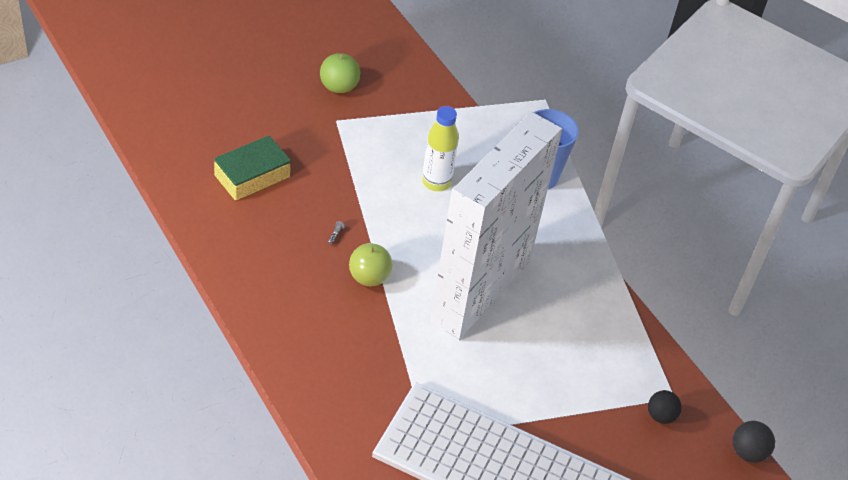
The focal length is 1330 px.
Distance of the ball at pixel (664, 406) from the lens in cm? Answer in a sentence.
From the viewpoint of this photo, the ball at pixel (664, 406) is 181 centimeters away.
How far off is the box at pixel (493, 224) from whoever took this picture in cm? Answer in a sentence.
The box at pixel (493, 224) has a depth from the camera of 176 centimeters.
depth from camera for the bottle at pixel (441, 151)
Answer in cm. Answer in a sentence.
The estimated depth of the bottle at pixel (441, 151) from the camera is 202 centimeters.
Who's closer to the camera, the point at (773, 229) or the point at (565, 456)? Answer in a sentence.
Checking the point at (773, 229) against the point at (565, 456), the one with less depth is the point at (565, 456).
How far off is the point at (251, 150) from whoever took this picture in cm? Answer in a sentence.
The camera's distance to the point at (251, 150) comes out to 206 centimeters.
